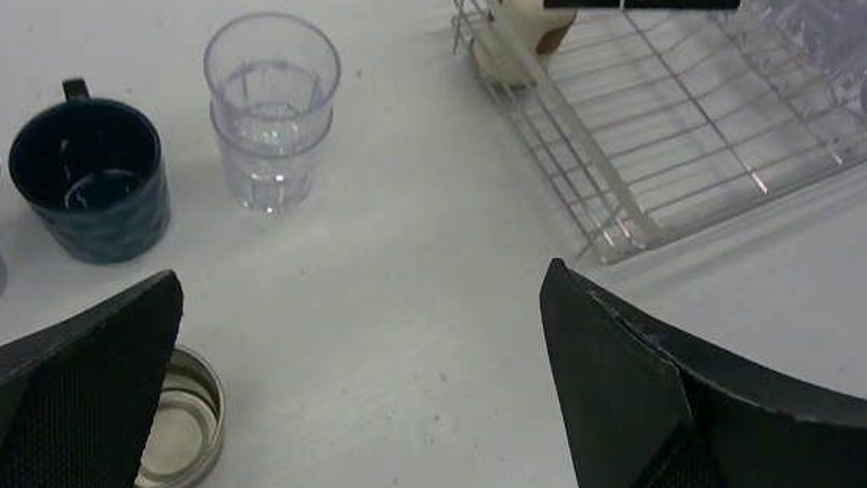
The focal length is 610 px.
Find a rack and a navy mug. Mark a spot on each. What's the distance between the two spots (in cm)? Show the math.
Rack: pixel (664, 124), depth ≈ 59.6 cm
Navy mug: pixel (88, 168), depth ≈ 43.3 cm
Difference in the image plane ≈ 48.6 cm
Depth difference = 59.6 - 43.3 = 16.3 cm
Total distance = sqrt(difference in the image plane^2 + depth difference^2) = sqrt(48.6^2 + 16.3^2) = 51.3 cm
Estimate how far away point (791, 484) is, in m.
0.06
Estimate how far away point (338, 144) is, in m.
0.52
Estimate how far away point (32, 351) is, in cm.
9.9
